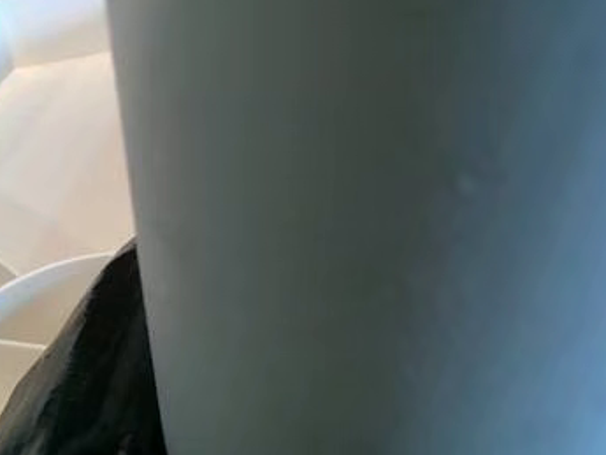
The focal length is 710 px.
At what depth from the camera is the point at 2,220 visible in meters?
0.194

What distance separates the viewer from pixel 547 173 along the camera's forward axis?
49 millimetres

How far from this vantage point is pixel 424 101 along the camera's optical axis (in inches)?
1.84

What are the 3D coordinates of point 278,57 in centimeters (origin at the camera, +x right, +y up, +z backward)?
(-0.2, 1.2, -4.7)

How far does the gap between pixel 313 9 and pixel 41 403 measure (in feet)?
0.131

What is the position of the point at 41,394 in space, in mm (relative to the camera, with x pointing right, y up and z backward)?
(-22, -14, -61)

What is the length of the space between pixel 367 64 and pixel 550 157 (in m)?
0.014

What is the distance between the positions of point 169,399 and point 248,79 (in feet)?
0.093

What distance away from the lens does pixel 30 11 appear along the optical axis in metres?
0.267

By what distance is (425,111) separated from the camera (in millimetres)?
47

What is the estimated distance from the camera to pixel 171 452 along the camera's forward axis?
63 mm

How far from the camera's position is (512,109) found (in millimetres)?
47

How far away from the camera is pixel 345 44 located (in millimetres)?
46
